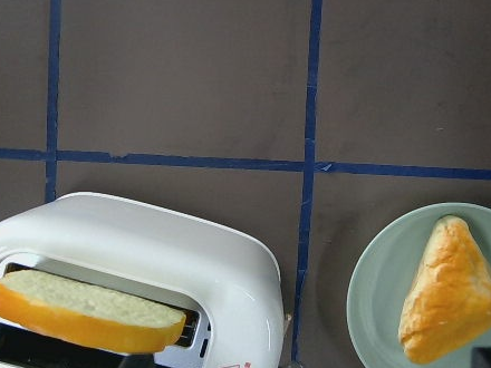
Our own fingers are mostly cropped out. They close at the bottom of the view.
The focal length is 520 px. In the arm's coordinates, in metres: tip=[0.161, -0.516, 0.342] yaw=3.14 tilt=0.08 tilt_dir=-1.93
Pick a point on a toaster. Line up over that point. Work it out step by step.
Toaster: pixel (191, 263)
Spot straight below the gripper: (275, 227)
Offset right in the picture ≈ -0.063 m
Offset up in the picture ≈ -0.006 m
Picture right, in the arm's axes = (cos(yaw), sin(yaw)) = (cos(3.14), sin(3.14)) = (-1.000, 0.002)
Picture up, in the arm's axes = (-sin(yaw), cos(yaw)) = (-0.002, -1.000)
Move = offset right × picture right + offset up × picture up = -0.063 × (-1.000, 0.002) + (-0.006) × (-0.002, -1.000) = (0.063, 0.006) m
Target = tip + move = (0.161, -0.516) + (0.063, 0.006) = (0.224, -0.510) m
Distance to move = √(0.063² + 0.006²) = 0.063 m
Lined up already (within 0.02 m)? 0.063 ≥ 0.02, so no
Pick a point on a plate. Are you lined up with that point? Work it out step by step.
Plate: pixel (386, 268)
Spot straight below the gripper: (275, 227)
Offset right in the picture ≈ 0.108 m
Offset up in the picture ≈ -0.043 m
Picture right, in the arm's axes = (cos(yaw), sin(yaw)) = (cos(3.14), sin(3.14)) = (-1.000, 0.002)
Picture up, in the arm's axes = (-sin(yaw), cos(yaw)) = (-0.002, -1.000)
Move = offset right × picture right + offset up × picture up = 0.108 × (-1.000, 0.002) + (-0.043) × (-0.002, -1.000) = (-0.108, 0.043) m
Target = tip + move = (0.161, -0.516) + (-0.108, 0.043) = (0.053, -0.473) m
Distance to move = √((-0.108)² + 0.043²) = 0.116 m
Lined up (within 0.02 m)? 0.116 ≥ 0.02, so no
